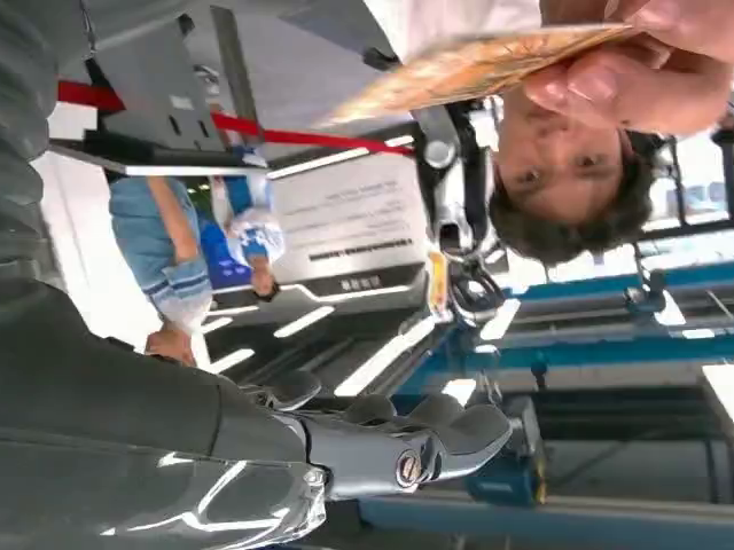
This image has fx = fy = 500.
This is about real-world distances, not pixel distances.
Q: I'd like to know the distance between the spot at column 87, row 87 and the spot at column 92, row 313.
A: 2.17 m
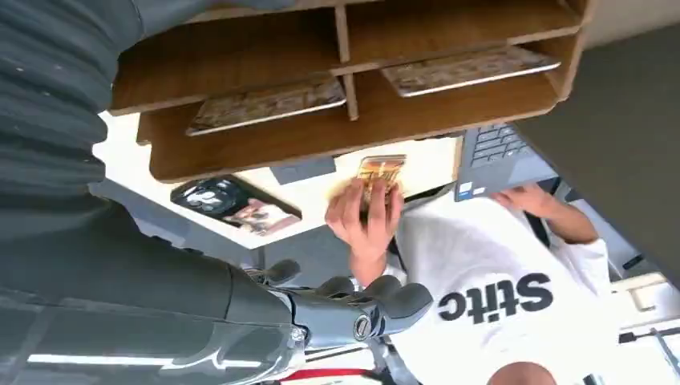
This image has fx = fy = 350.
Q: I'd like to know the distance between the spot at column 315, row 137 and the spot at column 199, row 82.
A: 0.06 m
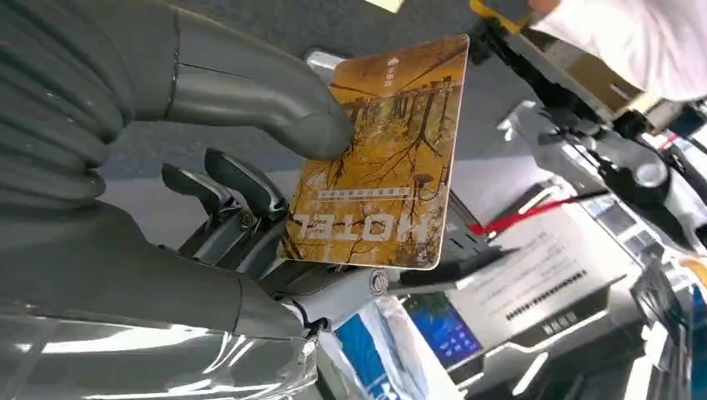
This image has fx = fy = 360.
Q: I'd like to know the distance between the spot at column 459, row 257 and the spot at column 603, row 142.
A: 0.81 m
